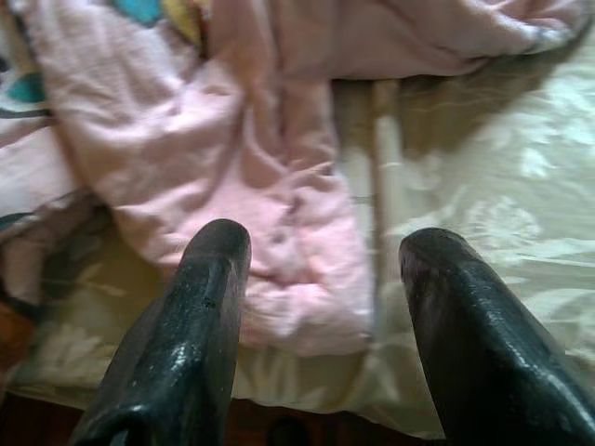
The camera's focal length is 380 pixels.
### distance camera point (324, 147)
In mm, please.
about 288 mm

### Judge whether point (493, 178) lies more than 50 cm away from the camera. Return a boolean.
false

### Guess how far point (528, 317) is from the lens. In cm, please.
about 6.2 cm

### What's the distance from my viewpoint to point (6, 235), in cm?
about 23.2 cm

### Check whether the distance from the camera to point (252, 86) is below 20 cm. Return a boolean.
false

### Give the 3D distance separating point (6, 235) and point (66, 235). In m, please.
about 0.040 m

